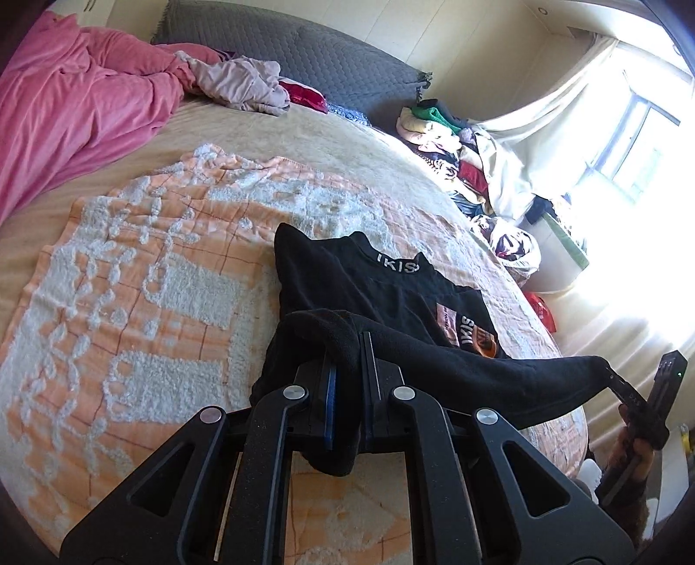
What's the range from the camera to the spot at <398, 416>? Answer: Approx. 7.0 cm.
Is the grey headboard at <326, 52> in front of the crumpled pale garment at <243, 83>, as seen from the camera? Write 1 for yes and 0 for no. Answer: 0
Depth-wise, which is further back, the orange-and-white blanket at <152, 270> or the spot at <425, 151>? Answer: The spot at <425, 151>.
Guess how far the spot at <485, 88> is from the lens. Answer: Approx. 169.2 cm.
